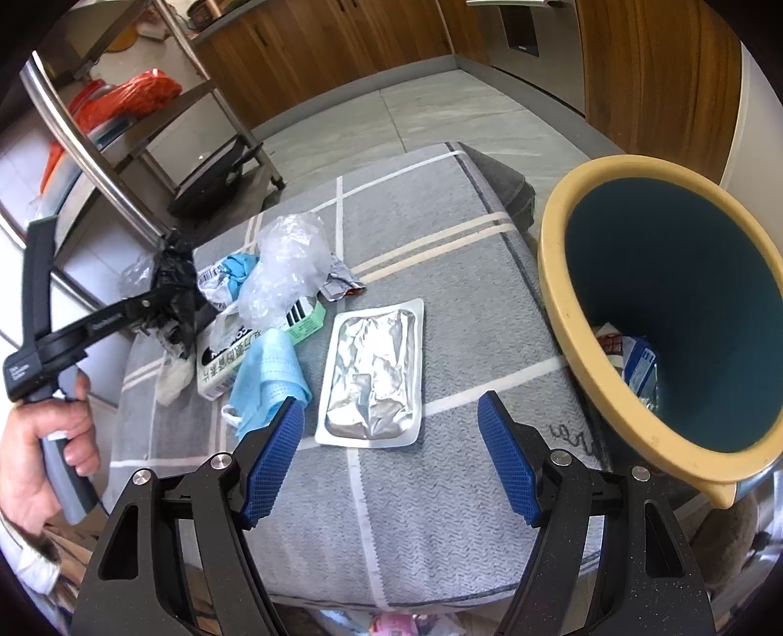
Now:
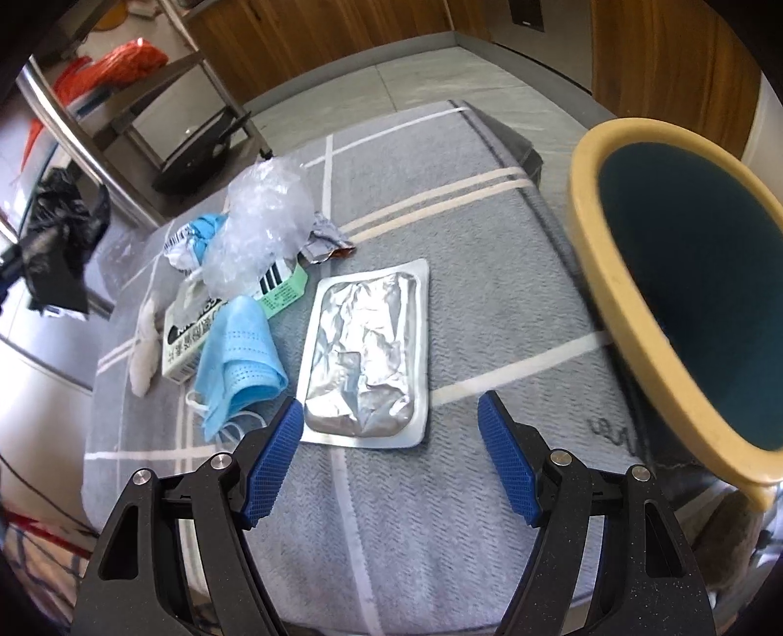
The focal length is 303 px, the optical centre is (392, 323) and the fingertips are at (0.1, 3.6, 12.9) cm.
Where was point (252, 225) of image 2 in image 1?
[280, 271]
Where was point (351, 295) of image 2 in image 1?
[363, 328]
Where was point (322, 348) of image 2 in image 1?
[340, 370]
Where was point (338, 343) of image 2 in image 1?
[353, 367]
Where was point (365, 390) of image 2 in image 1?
[374, 403]
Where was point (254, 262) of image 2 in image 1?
[282, 301]
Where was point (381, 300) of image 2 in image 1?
[386, 332]
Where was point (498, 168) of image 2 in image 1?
[485, 213]
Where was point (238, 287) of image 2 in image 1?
[268, 321]
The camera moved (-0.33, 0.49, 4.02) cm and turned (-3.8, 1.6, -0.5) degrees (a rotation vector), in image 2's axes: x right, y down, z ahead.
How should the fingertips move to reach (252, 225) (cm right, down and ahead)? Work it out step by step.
Match in image 1: (280, 271)
Lens distortion: too large to triangulate
Depth: about 14.6 cm
Right of the camera: about -7.6 cm
Down from the camera: about -5.3 cm
Offset = (right, down, depth) - fingertips = (-7.6, -5.3, 14.6) - (0.1, 3.6, 12.9) = (-7.7, -8.9, 1.7) cm
Between the fingers? no
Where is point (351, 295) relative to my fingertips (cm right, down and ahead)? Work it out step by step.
Match in image 1: (363, 328)
Lens distortion: small
Without the rotation = (363, 328) rotated by (3.8, -1.6, 0.5) degrees = (354, 308)
Shift in y = 308 - 295 = 13 px
Pixels from centre = 308 - 323 = -15 px
Depth = (focal length * move down - pixels from centre * move ahead) / shift = (303 * 0.49 - (-15) * 4.02) / 13 = (148.47 - (-60.3)) / 13 = 208.77 / 13 = 16.1 cm
Right of the camera = (x - centre x) * depth / focal length = (351 - 392) * 16.1 / 303 = -2.2 cm
Down from the camera = (y - centre y) * depth / focal length = (295 - 323) * 16.1 / 303 = -1.5 cm
Offset = (right, down, depth) - fingertips = (-2.2, -1.5, 16.1) - (0.1, 3.6, 12.9) = (-2.3, -5.1, 3.2) cm
Between the fingers? no
